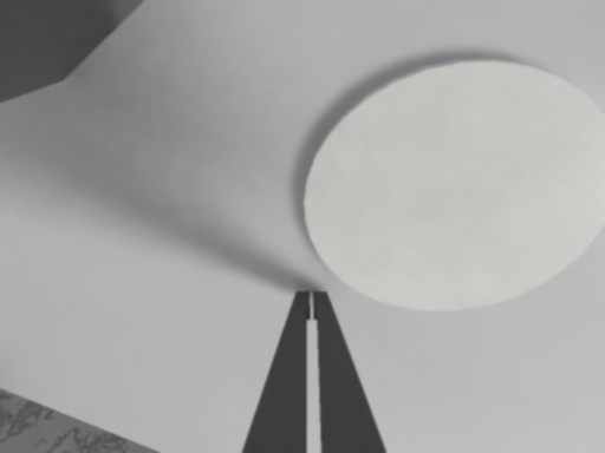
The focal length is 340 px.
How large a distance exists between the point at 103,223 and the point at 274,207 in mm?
79

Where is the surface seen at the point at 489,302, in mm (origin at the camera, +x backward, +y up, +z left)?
(-137, -30, -75)

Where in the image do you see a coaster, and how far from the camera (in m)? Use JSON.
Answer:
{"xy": [459, 185], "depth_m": 0.110}

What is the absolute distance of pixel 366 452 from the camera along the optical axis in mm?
77

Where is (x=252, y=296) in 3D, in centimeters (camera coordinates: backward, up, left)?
(-16.4, -3.4, 2.4)

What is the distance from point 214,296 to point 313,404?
0.104 m

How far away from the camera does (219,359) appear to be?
0.663 ft

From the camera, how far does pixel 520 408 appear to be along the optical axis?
0.604 feet

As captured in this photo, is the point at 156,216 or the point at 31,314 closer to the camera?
the point at 156,216

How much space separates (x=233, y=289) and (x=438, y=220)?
0.097m

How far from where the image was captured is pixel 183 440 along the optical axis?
287mm

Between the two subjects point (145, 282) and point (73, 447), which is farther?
point (73, 447)

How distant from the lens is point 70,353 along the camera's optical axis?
22.7 centimetres

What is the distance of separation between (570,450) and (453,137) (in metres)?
0.218

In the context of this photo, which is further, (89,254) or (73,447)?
(73,447)

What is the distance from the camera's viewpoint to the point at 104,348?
216 millimetres

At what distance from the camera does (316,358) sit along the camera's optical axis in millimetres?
186

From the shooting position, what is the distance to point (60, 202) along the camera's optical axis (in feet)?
0.482
